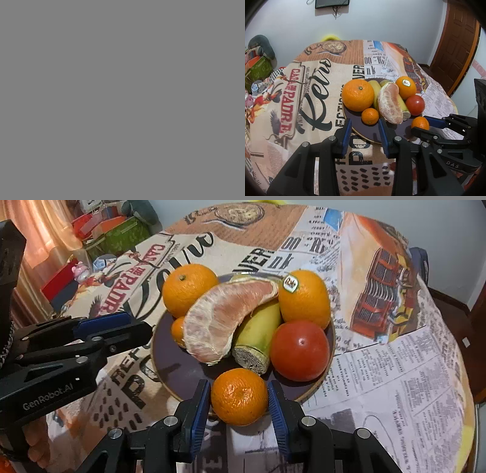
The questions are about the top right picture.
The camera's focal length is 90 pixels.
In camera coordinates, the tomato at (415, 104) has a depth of 18 centimeters.
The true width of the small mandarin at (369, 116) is 3 centimeters.
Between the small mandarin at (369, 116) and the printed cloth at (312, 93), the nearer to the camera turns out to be the small mandarin.
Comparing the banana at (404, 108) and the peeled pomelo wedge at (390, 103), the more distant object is the banana.
